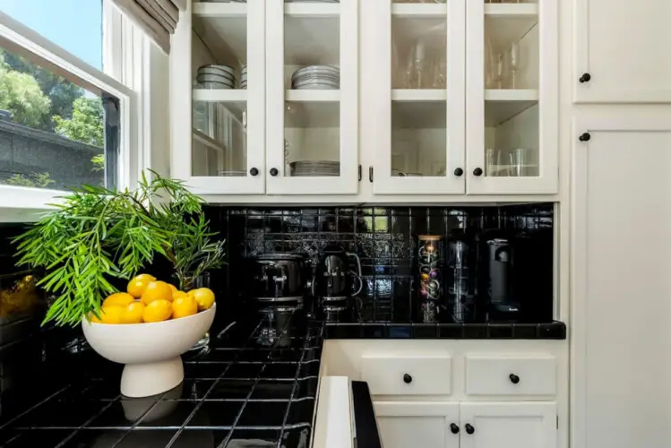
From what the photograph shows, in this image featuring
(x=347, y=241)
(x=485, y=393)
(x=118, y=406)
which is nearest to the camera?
(x=118, y=406)

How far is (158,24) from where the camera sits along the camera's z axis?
3.62ft

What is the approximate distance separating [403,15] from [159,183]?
986mm

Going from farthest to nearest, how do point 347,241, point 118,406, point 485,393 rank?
point 347,241 → point 485,393 → point 118,406

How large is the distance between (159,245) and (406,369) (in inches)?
33.3

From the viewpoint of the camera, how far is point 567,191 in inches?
47.6

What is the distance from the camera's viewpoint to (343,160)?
1256 mm

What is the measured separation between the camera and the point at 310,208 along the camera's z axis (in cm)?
167

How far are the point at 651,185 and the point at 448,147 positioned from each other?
2.15 ft

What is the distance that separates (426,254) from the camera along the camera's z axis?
4.91 ft

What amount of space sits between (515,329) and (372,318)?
0.46 meters

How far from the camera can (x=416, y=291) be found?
5.20 feet

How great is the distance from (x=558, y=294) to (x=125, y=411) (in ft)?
4.12

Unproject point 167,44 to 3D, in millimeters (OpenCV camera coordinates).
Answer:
(-549, -585, 1184)

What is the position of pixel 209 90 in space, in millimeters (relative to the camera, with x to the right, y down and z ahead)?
(-441, -468, 1270)

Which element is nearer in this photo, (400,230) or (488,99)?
(488,99)

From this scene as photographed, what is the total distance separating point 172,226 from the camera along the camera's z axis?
0.86 m

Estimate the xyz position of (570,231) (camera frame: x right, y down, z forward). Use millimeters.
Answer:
(773, 25, 1196)

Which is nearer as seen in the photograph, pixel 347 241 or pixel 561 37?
pixel 561 37

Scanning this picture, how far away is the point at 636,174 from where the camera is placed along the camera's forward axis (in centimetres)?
118

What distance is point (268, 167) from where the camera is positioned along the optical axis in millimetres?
1252

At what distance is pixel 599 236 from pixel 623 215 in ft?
0.33
